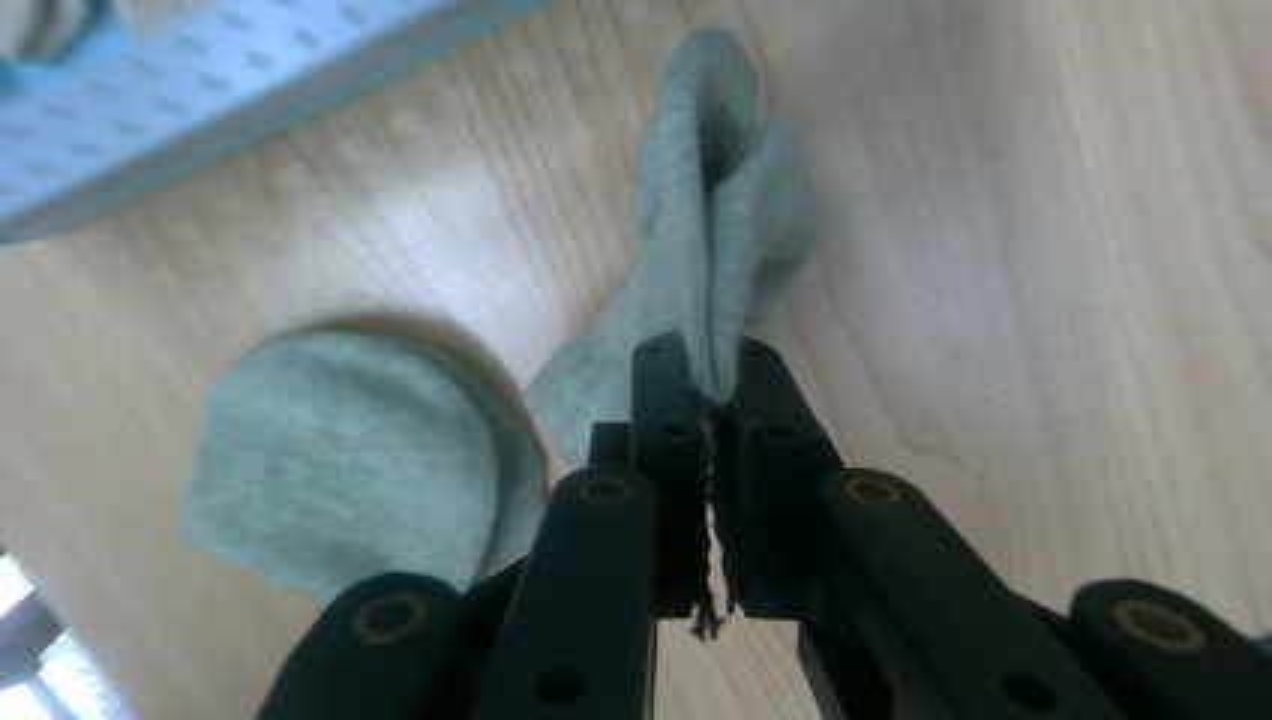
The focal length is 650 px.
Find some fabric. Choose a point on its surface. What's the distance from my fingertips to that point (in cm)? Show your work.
Where the fingertips would meet: at (686, 397), depth ≈ 11.2 cm
Fabric: at (367, 463), depth ≈ 15.7 cm
Forward = object depth - fingertip depth = 15.7 - 11.2 = 4.5 cm
Right of the fingertips ≈ -7.3 cm
Down from the fingertips ≈ 1.9 cm
Total distance = sqrt(forward^2 + right^2 + down^2) = sqrt(4.5^2 + (-7.3)^2 + 1.9^2) = 8.8 cm
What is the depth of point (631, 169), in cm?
15.6
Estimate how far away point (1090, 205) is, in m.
0.160
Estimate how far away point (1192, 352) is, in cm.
17.1
